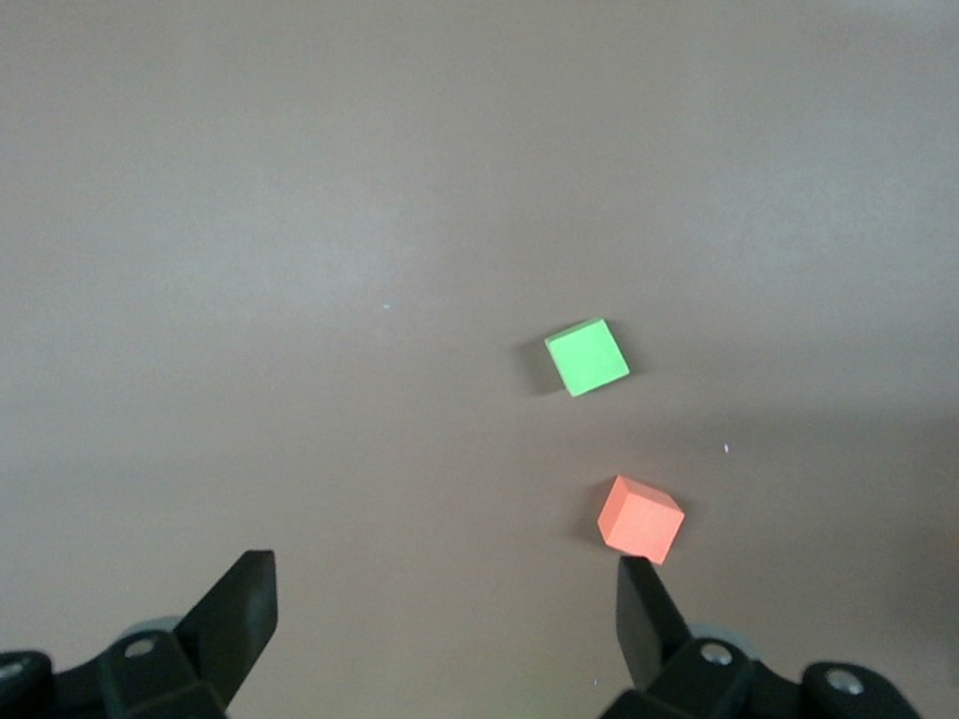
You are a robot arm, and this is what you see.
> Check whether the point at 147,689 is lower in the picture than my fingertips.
Yes.
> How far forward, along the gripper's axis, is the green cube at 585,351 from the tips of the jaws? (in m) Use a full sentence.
The remaining forward travel before the fingers are even with the green cube at 585,351 is 0.410 meters.
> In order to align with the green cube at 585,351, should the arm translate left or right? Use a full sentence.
Compared with the jaws, the green cube at 585,351 is off to the right.
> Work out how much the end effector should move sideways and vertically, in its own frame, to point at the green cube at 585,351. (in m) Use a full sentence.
Aligning the claw with the green cube at 585,351 in the gripper frame takes 0.108 meters right and 0.041 meters up.
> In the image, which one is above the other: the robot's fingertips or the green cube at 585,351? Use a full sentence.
In the image, the green cube at 585,351 is above the robot's fingertips.
